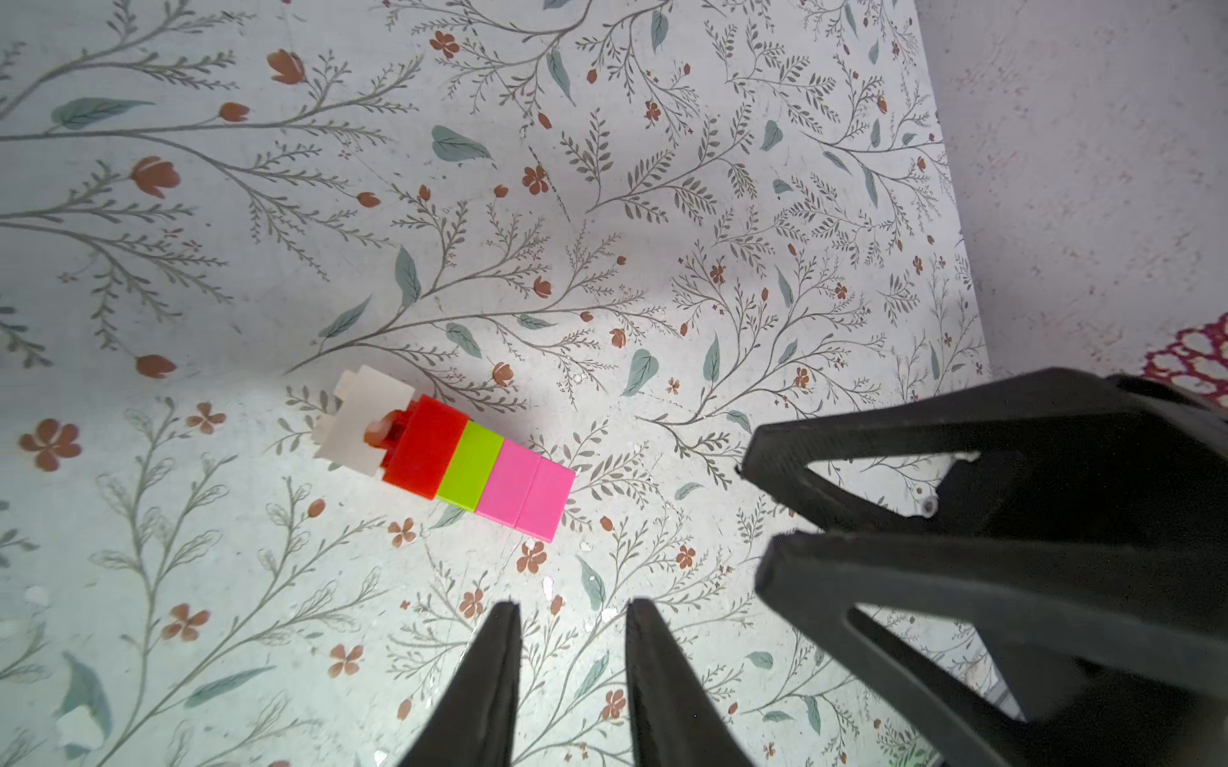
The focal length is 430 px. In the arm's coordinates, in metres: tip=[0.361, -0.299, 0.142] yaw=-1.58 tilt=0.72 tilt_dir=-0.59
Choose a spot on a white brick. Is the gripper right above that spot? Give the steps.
White brick: at (362, 425)
Going straight down, the gripper lands at: (467, 517)
Error right in the picture ≈ -0.048 m
Error up in the picture ≈ 0.042 m
Picture right, in the arm's axes = (cos(yaw), sin(yaw)) = (cos(-1.58), sin(-1.58)) = (-0.009, -1.000)
Picture up, in the arm's axes = (-sin(yaw), cos(yaw)) = (1.000, -0.009)
Move = error right × picture right + error up × picture up = -0.048 × (-0.009, -1.000) + 0.042 × (1.000, -0.009) = (0.042, 0.048) m
Target = tip + move = (0.361, -0.299) + (0.042, 0.048) = (0.403, -0.251) m
Distance to move = √(0.042² + 0.048²) = 0.064 m
Lined up (within 0.02 m)? 0.064 ≥ 0.02, so no
